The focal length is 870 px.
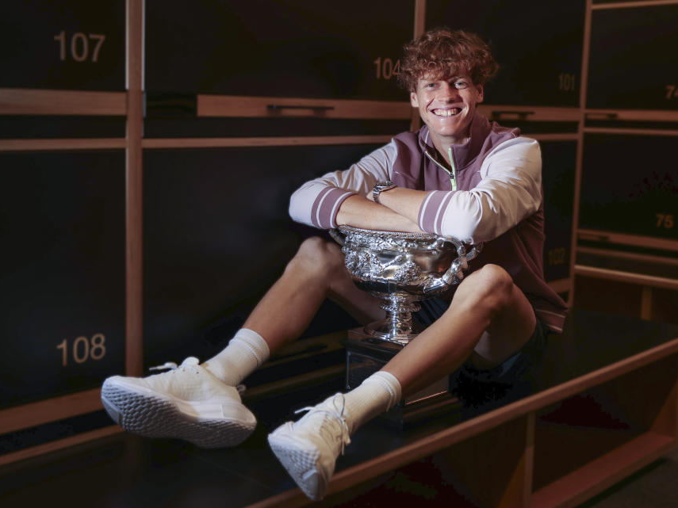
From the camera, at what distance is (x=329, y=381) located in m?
2.15

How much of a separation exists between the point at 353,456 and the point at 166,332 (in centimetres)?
53

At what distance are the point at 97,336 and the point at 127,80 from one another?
52 cm

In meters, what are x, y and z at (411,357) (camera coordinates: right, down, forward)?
(0.14, 0.20, 1.71)

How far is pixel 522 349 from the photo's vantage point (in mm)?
1960

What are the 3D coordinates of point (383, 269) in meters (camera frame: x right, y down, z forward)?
(0.09, 0.03, 1.86)

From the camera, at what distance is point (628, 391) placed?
101 inches

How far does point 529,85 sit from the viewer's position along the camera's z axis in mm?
2706

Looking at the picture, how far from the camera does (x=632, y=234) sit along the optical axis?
3.77m

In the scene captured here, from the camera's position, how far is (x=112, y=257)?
1.76m

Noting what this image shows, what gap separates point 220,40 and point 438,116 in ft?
1.77

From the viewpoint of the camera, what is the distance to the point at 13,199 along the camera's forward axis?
1.58 meters

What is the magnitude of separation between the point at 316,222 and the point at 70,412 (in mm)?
668

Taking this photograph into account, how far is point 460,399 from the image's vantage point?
1949mm

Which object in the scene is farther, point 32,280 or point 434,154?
point 434,154

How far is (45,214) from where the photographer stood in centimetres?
163

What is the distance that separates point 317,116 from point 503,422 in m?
0.85

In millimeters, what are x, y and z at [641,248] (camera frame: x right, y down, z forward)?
(1293, -24, 3737)

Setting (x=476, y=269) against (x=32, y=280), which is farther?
(x=476, y=269)

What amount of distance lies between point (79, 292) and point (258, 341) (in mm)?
381

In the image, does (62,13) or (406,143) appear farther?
(406,143)
